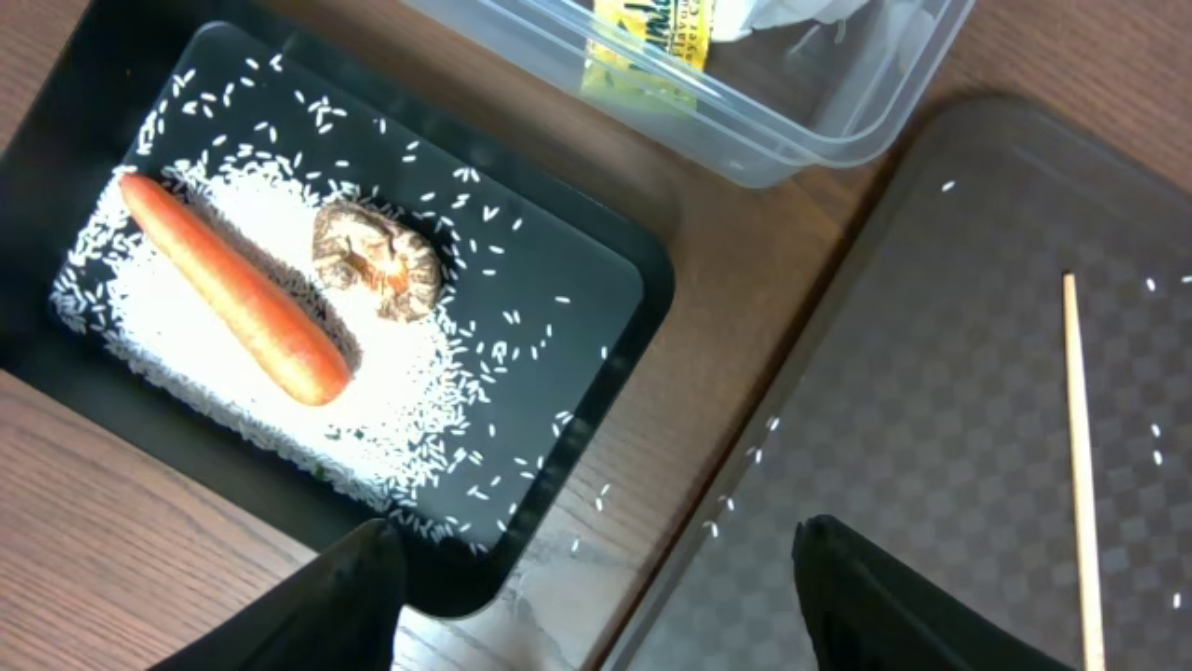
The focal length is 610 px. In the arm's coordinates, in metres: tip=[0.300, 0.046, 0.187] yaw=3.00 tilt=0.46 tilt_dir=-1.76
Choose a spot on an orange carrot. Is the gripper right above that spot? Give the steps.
Orange carrot: pixel (291, 347)
Going straight down, the gripper lands at: (587, 406)
Offset right in the picture: about -0.128 m
Offset up in the picture: about 0.028 m
Picture right, in the arm's axes = (cos(yaw), sin(yaw)) = (cos(3.00), sin(3.00)) = (-0.990, 0.141)
Picture up, in the arm's axes = (-sin(yaw), cos(yaw)) = (-0.141, -0.990)
Move = offset right * picture right + offset up * picture up = -0.128 * (-0.990, 0.141) + 0.028 * (-0.141, -0.990) = (0.123, -0.046) m
New position = tip + move = (0.300, 0.046) + (0.123, -0.046) = (0.423, 0.000) m
Distance to move = sqrt(0.123^2 + (-0.046)^2) = 0.131 m
Lined up (within 0.02 m)? 0.131 >= 0.02, so no
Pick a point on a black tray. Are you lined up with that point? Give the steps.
Black tray: pixel (125, 49)
Going straight down, the gripper lands at: (587, 406)
Offset right in the picture: about -0.208 m
Offset up in the picture: about 0.160 m
Picture right, in the arm's axes = (cos(yaw), sin(yaw)) = (cos(3.00), sin(3.00)) = (-0.990, 0.141)
Picture up, in the arm's axes = (-sin(yaw), cos(yaw)) = (-0.141, -0.990)
Move = offset right * picture right + offset up * picture up = -0.208 * (-0.990, 0.141) + 0.160 * (-0.141, -0.990) = (0.183, -0.188) m
New position = tip + move = (0.300, 0.046) + (0.183, -0.188) = (0.483, -0.142) m
Distance to move = sqrt(0.183^2 + (-0.188)^2) = 0.262 m
Lined up (within 0.02 m)? 0.262 >= 0.02, so no
